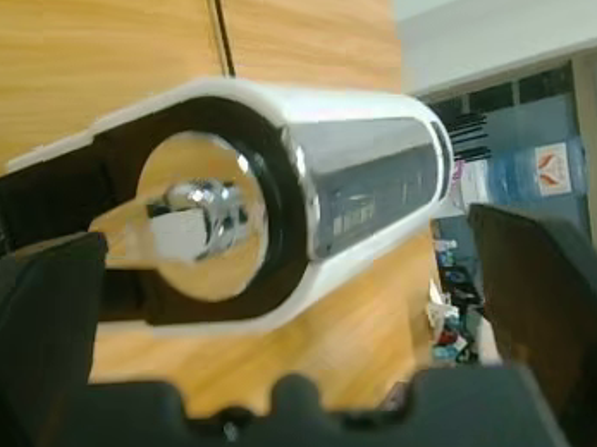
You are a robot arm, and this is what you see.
### Compute the depth of pixel 50,109 in camera coordinates. Measure in centimetres. Leave out the unit.
33.9

### Say the depth of pixel 24,97. Measure in centimetres. Leave out the unit.
32.3

### Would you say pixel 403,214 or pixel 572,79 is farther from the camera?
pixel 572,79

### How far does the camera sit from pixel 105,152 (centimetres)? Leave out the unit.
22.8

### Tell me how far into the scene pixel 324,334 sits, measured from the camera. Measure in centimetres. Leave out the unit.
61.8

